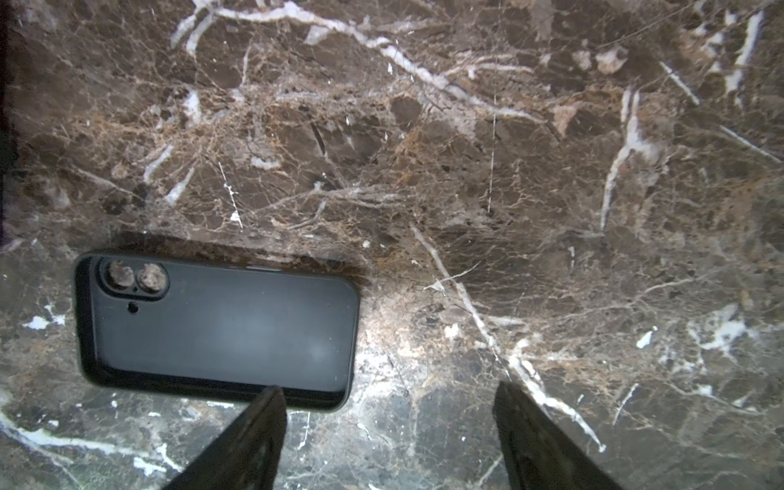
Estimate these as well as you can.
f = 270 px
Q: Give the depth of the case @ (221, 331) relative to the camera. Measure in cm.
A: 15.7 cm
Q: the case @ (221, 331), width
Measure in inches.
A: 2.9 in
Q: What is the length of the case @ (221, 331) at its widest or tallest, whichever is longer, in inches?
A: 6.1 in
